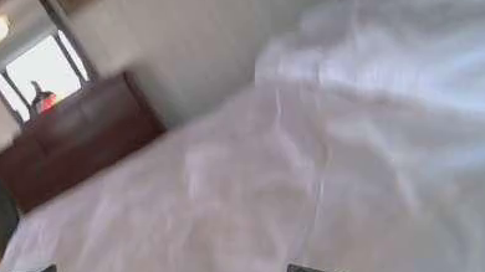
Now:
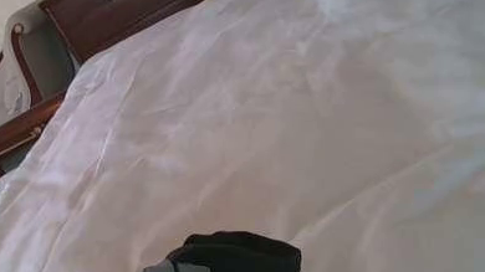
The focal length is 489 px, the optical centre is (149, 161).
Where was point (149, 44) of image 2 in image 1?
[74, 207]
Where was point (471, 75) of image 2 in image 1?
[252, 248]
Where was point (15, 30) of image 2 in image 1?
out of view
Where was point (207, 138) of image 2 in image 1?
out of view
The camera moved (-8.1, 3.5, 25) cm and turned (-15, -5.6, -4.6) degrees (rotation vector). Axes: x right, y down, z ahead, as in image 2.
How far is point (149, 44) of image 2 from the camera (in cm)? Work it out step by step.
Same point in image 1: (74, 207)
Lens distortion: small
With the camera's turn undone = (74, 207) rotated by (15, 5.6, 4.6) degrees = (124, 74)
Shift in y = 74 - 44 = 30 px
Pixels from centre = 74 - 161 = -87 px
Depth = (focal length * move down - pixels from centre * move ahead) / shift = (489 * 3.5 - (-87) * 25) / 30 = (1711.5 - (-2175)) / 30 = 3886.5 / 30 = 129.6 cm
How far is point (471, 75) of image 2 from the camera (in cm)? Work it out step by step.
Same point in image 1: (252, 248)
Lens distortion: too large to triangulate
Depth by eye: about 43.8 cm
